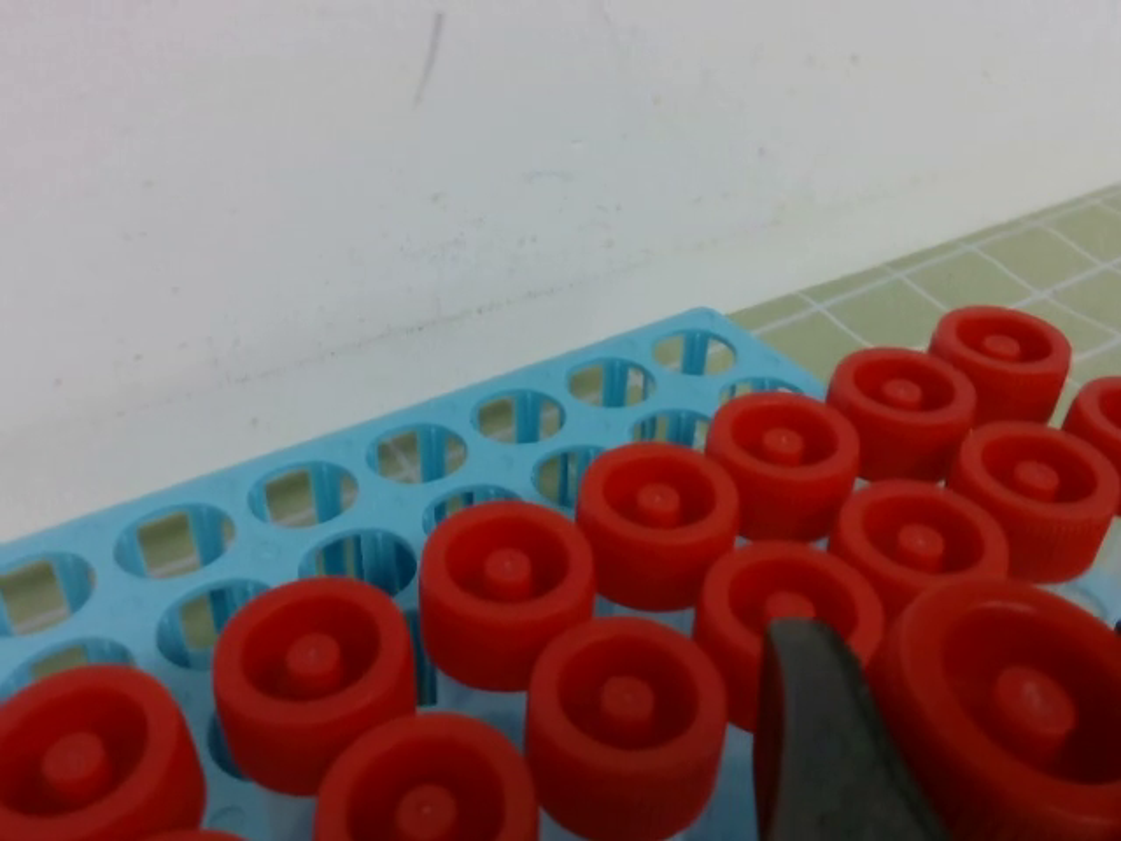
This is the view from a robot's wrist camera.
> If the picture were mirrored horizontally, on which side of the red-capped tube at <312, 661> would the cap at <655, 507> show up, right or left?
A: left B: right
A
> If you cut the photo vertically between the cap at <655, 507> and the red-capped tube, would the red-capped tube be on the left-hand piece?
A: no B: yes
B
